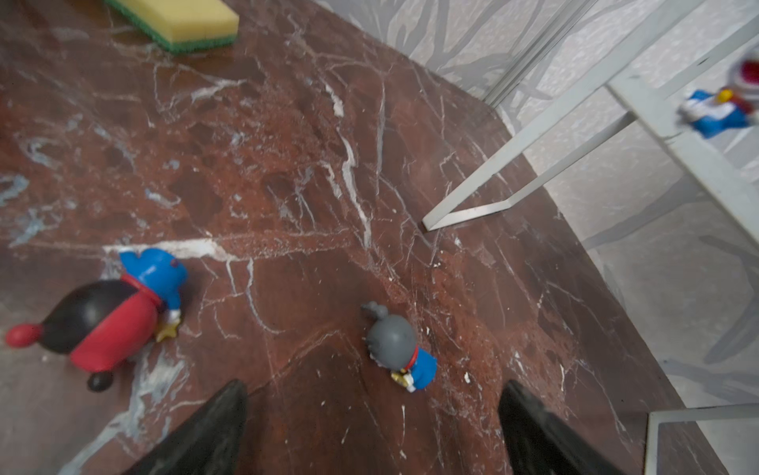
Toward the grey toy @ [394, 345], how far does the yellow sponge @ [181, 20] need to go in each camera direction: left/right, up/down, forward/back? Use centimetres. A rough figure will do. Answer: 15 centimetres to the right; 20 centimetres down; 4 centimetres back
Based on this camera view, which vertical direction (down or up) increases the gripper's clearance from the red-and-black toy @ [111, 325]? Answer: down
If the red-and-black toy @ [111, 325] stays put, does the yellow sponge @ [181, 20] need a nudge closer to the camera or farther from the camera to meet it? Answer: closer
